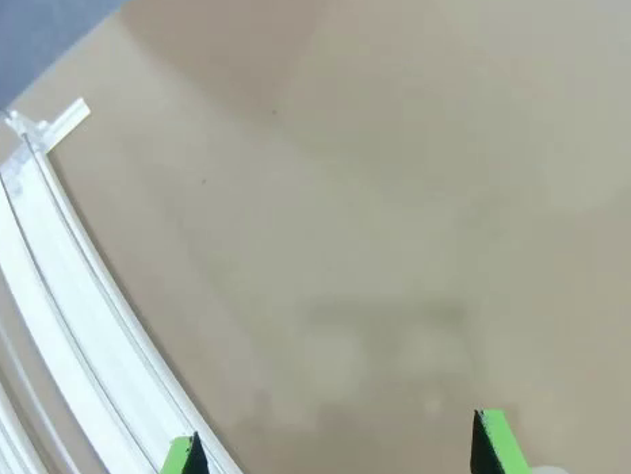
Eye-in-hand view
**Of point (264, 393) and point (67, 26), which is a longer way from the camera?
[a] point (67, 26)
[b] point (264, 393)**
[a]

**Give me the depth of point (317, 314).
[a] 149 millimetres
[b] 248 millimetres**
[b]

**How far away from the viewer does point (469, 406) sit?
[a] 225 millimetres
[b] 52 millimetres
[c] 468 millimetres
[d] 108 millimetres**
[a]

**Depth estimate for point (341, 398), please.
[a] 122 millimetres
[b] 875 millimetres
[c] 235 millimetres
[d] 454 millimetres**
[c]

**Distance, point (67, 26) to point (511, 378)?
[a] 20135 millimetres
[b] 4276 millimetres
[c] 1971 millimetres
[d] 9279 millimetres**
[c]

